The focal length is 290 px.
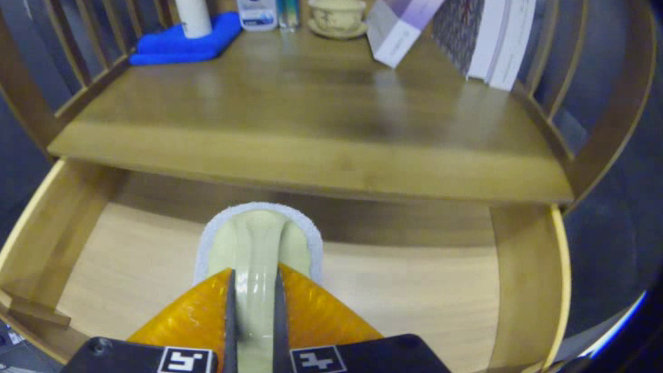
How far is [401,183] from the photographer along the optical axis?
0.208 m

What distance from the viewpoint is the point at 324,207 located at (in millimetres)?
323

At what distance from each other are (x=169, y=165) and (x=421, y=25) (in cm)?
30.4

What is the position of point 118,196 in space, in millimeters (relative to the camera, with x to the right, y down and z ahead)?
(-261, 23, 296)

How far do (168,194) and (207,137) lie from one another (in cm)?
13.9

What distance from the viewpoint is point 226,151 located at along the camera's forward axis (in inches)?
8.49

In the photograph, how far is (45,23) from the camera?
43.7cm

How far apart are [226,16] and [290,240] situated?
42.8 cm

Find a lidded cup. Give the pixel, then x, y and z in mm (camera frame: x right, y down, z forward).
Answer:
(337,13), at (24, -255, 321)

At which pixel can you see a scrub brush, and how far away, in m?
(257, 245), 0.145 m

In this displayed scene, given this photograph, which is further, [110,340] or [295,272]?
[295,272]

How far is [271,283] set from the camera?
0.131 meters

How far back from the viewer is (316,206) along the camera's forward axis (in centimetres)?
32.2

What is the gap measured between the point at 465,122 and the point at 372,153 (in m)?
0.116

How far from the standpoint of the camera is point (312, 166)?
0.696 ft

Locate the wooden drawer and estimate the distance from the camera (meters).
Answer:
[65, 230], 0.213 meters

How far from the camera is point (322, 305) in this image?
0.368 feet

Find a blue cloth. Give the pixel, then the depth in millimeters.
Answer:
(182, 45), 302 millimeters

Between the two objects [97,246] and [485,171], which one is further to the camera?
[97,246]

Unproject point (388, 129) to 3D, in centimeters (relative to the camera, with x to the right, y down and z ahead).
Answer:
(5.1, -5.4, 24.5)

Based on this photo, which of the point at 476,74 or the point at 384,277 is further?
the point at 476,74
